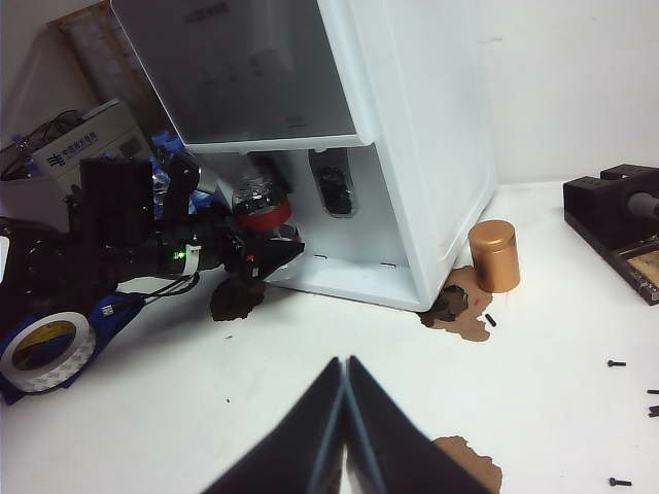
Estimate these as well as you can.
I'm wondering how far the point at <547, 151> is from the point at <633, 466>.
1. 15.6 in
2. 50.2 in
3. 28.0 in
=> 1
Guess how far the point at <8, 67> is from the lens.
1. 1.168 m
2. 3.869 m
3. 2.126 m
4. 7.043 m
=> 3
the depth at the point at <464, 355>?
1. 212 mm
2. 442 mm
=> 2
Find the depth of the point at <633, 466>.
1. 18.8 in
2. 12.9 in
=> 2
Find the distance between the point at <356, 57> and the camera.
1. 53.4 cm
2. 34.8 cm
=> 2
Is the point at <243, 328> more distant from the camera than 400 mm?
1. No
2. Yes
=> 2
